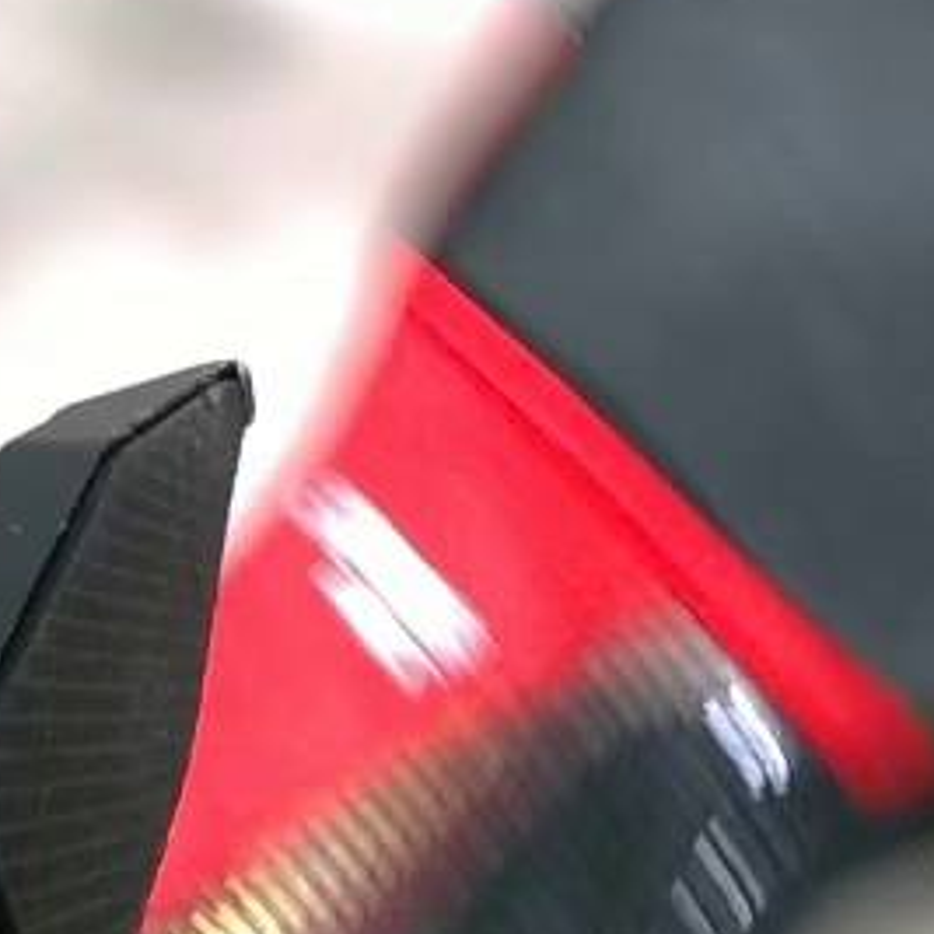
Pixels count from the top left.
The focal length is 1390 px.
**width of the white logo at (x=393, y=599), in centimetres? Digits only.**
1.5

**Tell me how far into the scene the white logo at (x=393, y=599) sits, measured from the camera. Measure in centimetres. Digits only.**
20.9

